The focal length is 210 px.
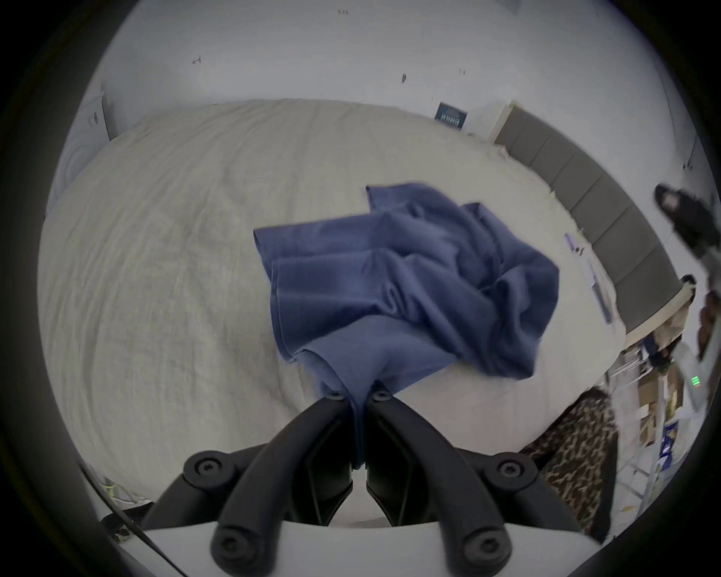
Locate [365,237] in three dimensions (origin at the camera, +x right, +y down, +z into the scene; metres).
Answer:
(0.005, -0.057, 0.227)

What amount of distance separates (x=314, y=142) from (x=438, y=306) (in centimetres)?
38.1

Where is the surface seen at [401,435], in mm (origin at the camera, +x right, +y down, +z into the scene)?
(14, 51, 62)

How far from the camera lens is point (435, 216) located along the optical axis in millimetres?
254

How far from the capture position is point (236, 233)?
20.2 cm

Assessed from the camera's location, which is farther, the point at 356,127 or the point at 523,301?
the point at 356,127

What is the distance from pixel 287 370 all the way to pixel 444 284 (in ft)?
0.506

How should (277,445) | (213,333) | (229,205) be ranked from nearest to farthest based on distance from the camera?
(277,445) < (213,333) < (229,205)

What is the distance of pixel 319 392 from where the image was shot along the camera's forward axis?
14.7 cm

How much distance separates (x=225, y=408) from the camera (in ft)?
0.400

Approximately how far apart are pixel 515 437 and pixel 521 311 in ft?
0.464

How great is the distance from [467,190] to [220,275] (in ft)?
1.511

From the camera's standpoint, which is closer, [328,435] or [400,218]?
[328,435]

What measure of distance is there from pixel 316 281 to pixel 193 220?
18.1cm

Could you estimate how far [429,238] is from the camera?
0.213 meters

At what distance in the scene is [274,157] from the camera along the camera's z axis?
0.954 ft

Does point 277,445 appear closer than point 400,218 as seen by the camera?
Yes

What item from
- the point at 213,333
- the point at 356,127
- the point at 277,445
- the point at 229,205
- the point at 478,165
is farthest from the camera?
the point at 478,165

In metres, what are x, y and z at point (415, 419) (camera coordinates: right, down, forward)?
(0.021, 0.050, 0.070)

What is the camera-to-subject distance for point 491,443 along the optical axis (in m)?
0.149

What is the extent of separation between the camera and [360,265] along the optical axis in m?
0.201

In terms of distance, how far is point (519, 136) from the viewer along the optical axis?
2.194 ft

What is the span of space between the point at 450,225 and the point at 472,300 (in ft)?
0.349
